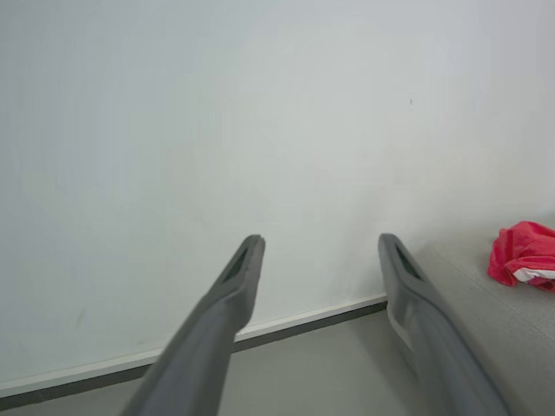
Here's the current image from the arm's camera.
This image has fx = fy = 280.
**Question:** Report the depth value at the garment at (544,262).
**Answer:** around 37.9 centimetres

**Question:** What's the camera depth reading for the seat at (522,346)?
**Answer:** around 37.2 centimetres

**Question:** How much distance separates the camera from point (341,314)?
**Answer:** around 76.1 centimetres

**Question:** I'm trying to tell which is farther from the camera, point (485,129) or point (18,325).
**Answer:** point (485,129)

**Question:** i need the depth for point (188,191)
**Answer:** around 48.4 centimetres

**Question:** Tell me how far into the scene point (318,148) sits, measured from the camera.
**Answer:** around 52.5 centimetres

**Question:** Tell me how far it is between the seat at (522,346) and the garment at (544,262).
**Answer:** around 13.8 centimetres

